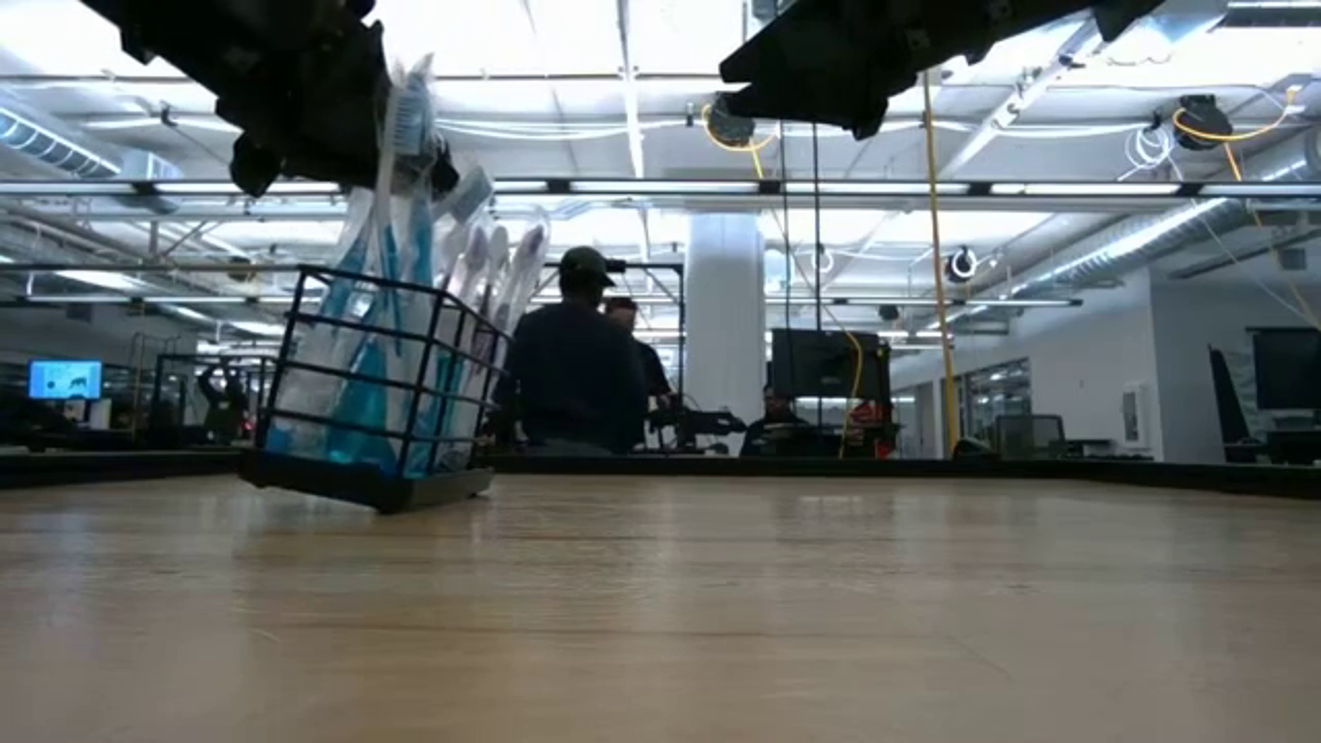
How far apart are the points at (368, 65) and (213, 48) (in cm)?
6.1
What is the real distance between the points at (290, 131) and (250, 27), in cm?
8.4
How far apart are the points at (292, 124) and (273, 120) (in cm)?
0.8
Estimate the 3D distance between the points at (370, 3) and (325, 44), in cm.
9.8
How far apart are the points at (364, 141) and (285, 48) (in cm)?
5.9
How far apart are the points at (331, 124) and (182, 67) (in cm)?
7.1
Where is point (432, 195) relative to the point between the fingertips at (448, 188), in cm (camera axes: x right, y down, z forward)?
-1.0, 0.3, 0.3
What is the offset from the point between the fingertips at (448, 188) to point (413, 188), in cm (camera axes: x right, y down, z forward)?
-1.8, 0.1, -0.2
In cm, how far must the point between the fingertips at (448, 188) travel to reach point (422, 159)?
2.5
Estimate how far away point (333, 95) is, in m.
0.30
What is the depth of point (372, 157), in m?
0.32
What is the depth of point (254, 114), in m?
0.36
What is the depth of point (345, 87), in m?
0.31
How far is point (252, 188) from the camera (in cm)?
37.4
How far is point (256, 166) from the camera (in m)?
0.36
